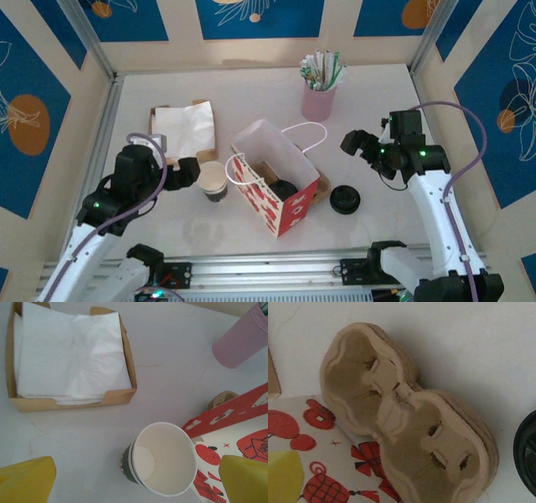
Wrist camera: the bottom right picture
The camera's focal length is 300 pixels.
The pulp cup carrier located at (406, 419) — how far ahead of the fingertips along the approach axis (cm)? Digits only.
15.7

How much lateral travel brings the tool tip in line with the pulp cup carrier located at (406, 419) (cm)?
left: 4.1

